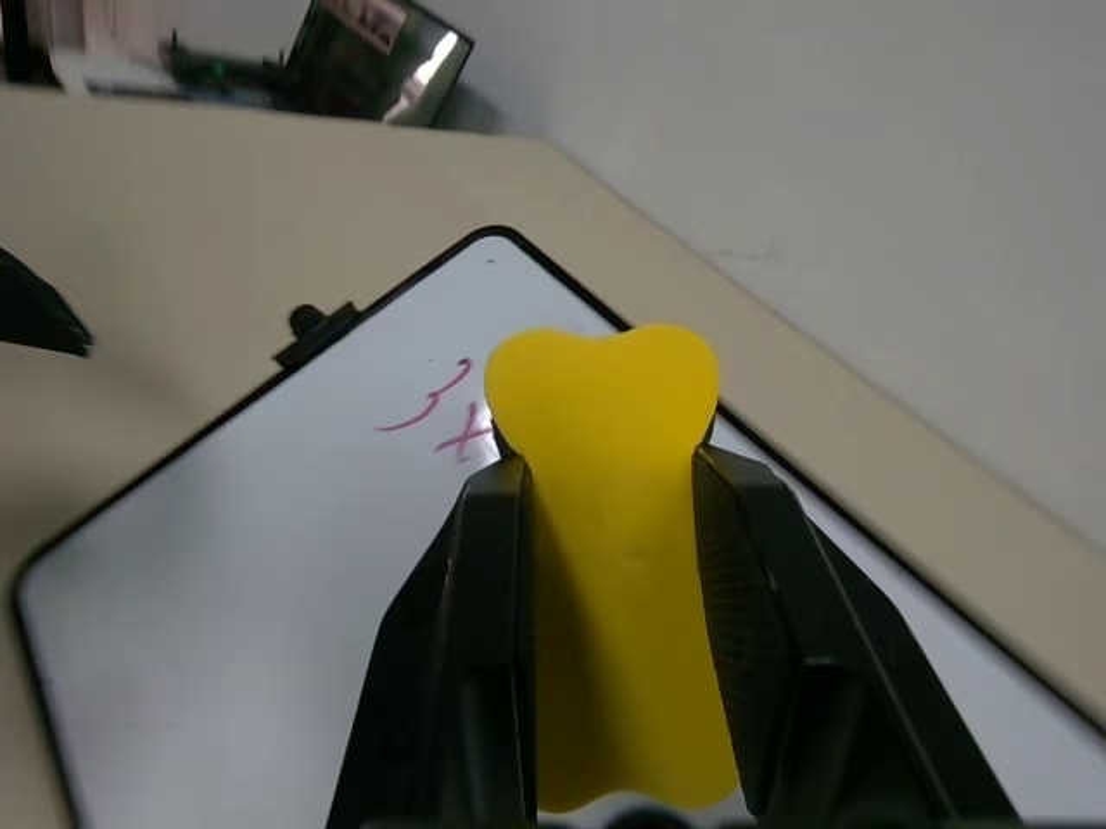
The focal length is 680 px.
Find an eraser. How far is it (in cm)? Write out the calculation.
Position in the image: (605, 520)
Edges: (600, 337), (621, 789)
Size in the image = sqrt((621 - 600)^2 + (789 - 337)^2) = 452 px
Physical size ≈ 6.4 cm
Depth = focal length * physical size / size in the image = 680 * 6.4 / 452 = 9.6 cm
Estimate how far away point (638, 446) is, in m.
0.101
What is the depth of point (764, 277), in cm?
74.2
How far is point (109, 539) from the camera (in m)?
0.205
